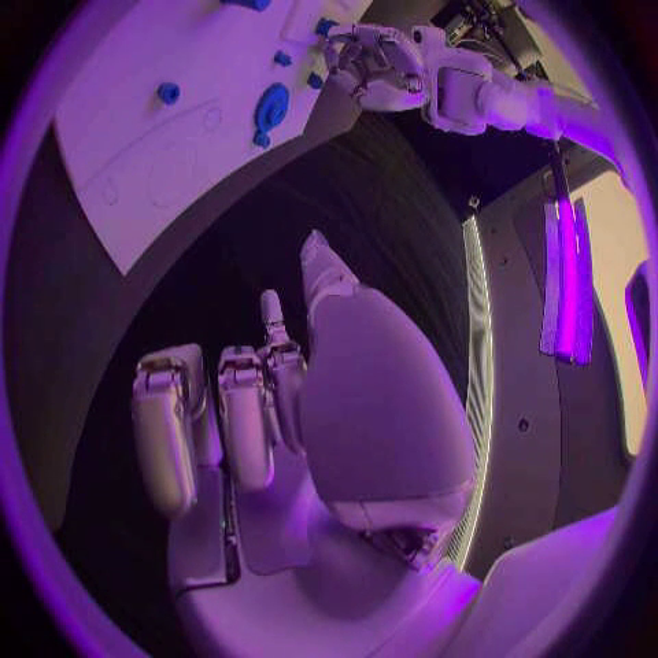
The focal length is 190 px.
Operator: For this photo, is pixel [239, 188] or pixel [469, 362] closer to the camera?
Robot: pixel [239, 188]
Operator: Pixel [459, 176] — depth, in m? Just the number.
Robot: 1.90
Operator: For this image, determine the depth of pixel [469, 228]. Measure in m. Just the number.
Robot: 2.04
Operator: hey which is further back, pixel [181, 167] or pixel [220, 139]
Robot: pixel [220, 139]
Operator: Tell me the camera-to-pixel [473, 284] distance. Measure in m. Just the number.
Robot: 1.62
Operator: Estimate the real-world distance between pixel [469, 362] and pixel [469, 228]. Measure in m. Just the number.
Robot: 1.80
